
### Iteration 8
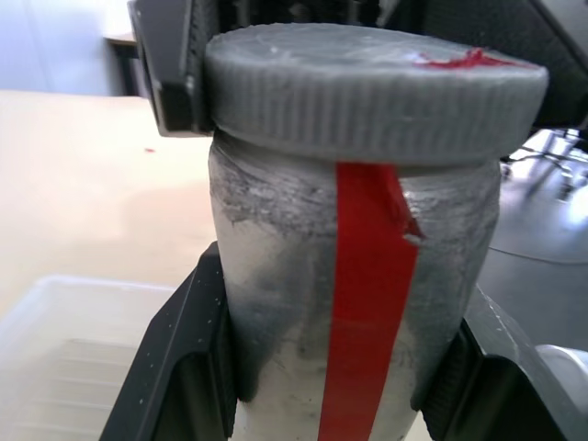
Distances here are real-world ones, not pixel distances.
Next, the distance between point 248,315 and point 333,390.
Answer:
0.020 m

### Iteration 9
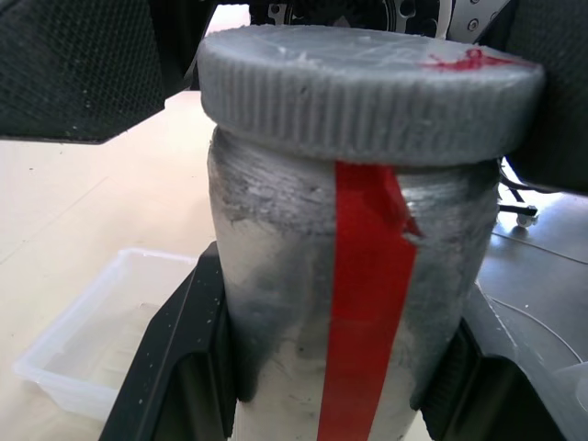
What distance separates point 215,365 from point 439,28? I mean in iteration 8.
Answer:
0.074 m

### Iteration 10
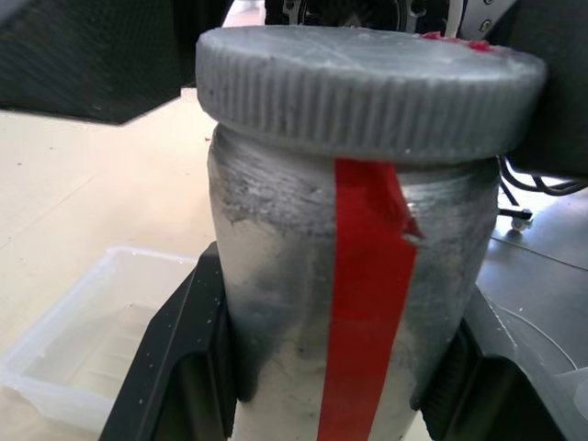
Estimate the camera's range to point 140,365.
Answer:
0.058 m
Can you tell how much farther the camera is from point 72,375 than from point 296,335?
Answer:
0.160 m
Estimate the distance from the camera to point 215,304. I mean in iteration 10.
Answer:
0.065 m

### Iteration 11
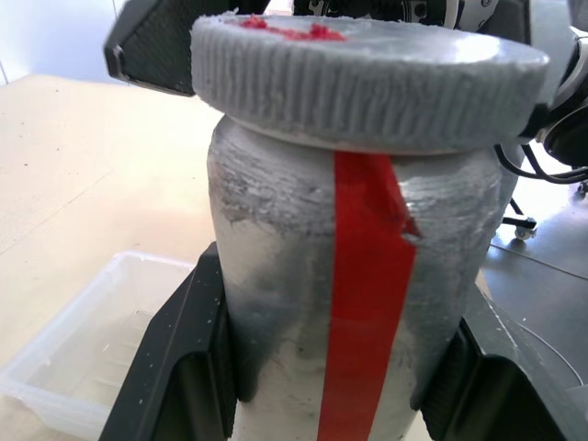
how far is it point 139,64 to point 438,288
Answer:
0.067 m
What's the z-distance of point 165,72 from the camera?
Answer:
0.073 m
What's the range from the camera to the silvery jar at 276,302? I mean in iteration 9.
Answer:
0.057 m
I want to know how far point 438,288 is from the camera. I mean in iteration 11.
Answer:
0.056 m
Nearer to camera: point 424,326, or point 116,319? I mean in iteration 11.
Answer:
point 424,326
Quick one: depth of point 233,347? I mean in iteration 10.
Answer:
0.069 m
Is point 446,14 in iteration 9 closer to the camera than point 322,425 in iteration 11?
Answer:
no
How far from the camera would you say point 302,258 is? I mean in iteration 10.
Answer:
0.054 m
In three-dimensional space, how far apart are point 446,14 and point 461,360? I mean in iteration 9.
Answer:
0.107 m
